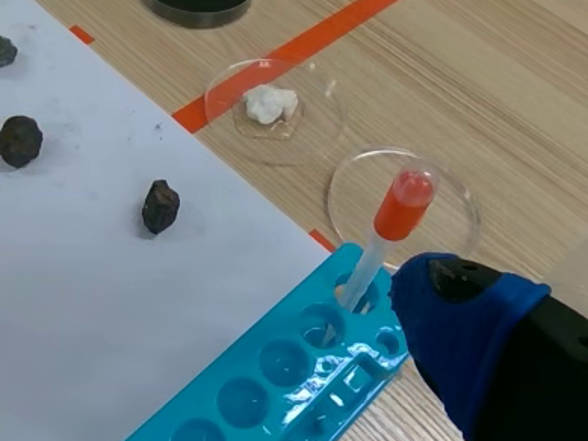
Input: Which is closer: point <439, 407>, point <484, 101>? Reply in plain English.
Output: Looking at point <439, 407> and point <484, 101>, what sits nearer the lens is point <439, 407>.
